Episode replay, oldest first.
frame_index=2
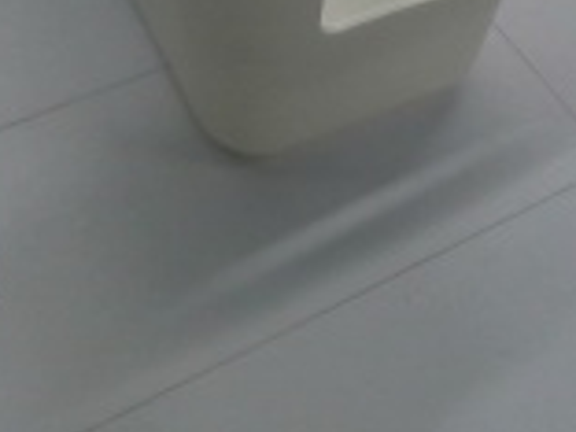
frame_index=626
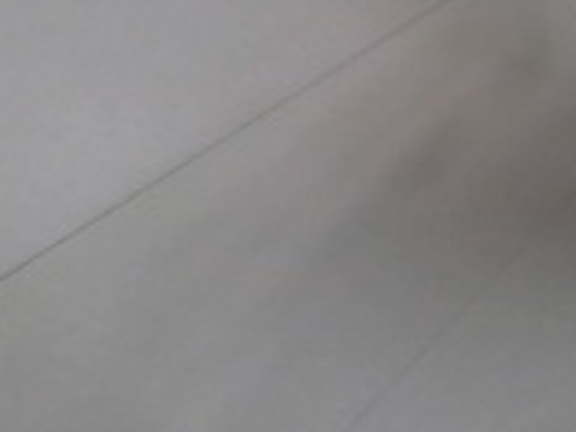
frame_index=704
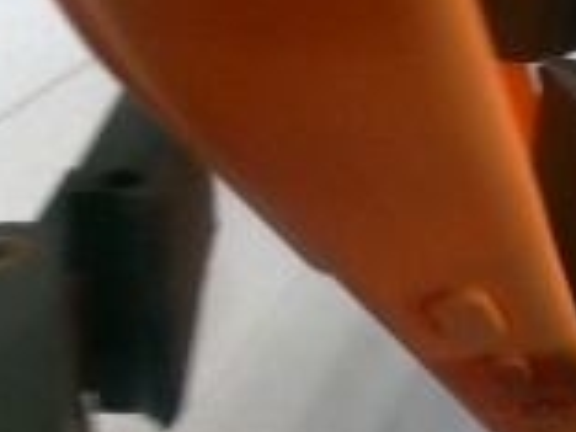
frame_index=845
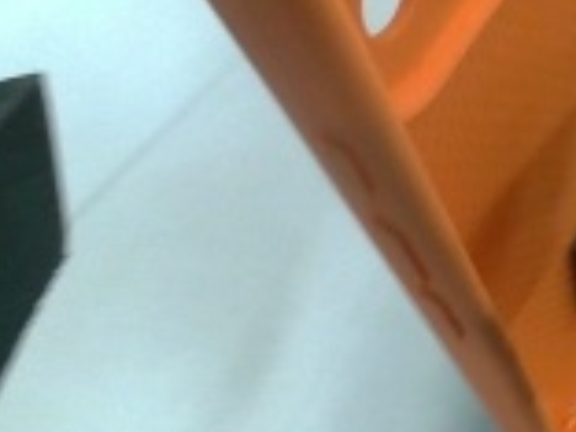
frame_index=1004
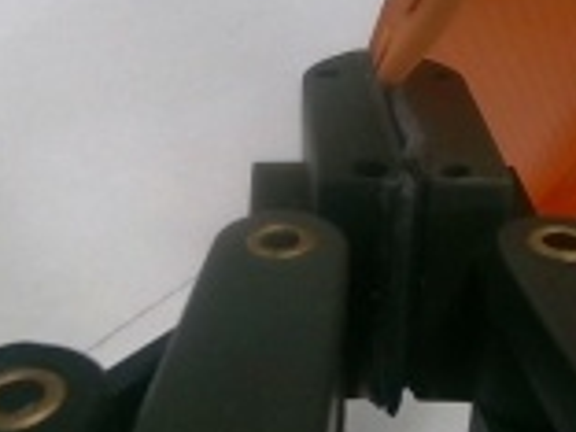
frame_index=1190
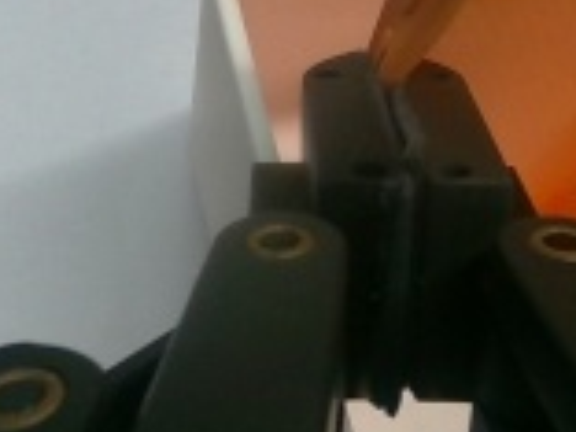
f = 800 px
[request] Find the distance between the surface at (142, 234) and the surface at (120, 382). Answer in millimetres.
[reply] I get 124 millimetres.
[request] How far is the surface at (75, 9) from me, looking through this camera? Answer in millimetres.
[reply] Looks like 204 millimetres.
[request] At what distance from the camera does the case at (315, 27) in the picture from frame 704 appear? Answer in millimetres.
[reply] About 54 millimetres from the camera.
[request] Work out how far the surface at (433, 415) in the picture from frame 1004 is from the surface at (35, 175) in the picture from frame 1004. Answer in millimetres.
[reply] Somewhere around 140 millimetres.
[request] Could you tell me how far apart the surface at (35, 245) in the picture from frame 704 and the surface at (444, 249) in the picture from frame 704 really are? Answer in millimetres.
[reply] Close to 43 millimetres.
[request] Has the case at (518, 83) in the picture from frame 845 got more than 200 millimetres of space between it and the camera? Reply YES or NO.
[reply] NO
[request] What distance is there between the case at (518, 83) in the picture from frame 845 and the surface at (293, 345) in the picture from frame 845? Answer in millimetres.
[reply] It comes to 171 millimetres.
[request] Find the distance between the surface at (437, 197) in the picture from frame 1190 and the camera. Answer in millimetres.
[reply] Depth: 84 millimetres.
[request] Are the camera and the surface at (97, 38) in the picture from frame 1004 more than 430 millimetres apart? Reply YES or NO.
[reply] NO
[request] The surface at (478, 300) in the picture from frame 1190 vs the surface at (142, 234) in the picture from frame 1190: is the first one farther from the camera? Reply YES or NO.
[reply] NO
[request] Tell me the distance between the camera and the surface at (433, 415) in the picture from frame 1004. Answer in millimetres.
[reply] 249 millimetres.
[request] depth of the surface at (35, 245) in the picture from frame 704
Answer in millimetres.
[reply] 85 millimetres.
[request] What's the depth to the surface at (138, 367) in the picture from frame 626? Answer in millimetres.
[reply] Looks like 216 millimetres.
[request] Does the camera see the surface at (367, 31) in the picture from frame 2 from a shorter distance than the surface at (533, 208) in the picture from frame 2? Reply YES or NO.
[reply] YES
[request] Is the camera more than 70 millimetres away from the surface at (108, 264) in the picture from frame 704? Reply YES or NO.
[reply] YES
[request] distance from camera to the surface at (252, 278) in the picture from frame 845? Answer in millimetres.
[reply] Looks like 264 millimetres.
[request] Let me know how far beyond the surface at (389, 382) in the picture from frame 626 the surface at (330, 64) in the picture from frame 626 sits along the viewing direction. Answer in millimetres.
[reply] by 57 millimetres
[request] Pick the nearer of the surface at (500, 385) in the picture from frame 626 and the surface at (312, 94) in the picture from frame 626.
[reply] Pretty sure it's the surface at (500, 385) in the picture from frame 626.
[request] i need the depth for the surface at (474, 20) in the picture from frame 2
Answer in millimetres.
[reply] Close to 209 millimetres.
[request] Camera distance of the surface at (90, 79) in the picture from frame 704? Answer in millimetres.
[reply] That's 241 millimetres.
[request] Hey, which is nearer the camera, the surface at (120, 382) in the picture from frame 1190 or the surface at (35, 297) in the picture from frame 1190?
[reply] That would be the surface at (120, 382) in the picture from frame 1190.
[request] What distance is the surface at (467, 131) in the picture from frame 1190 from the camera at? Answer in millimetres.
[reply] I'd say 96 millimetres.
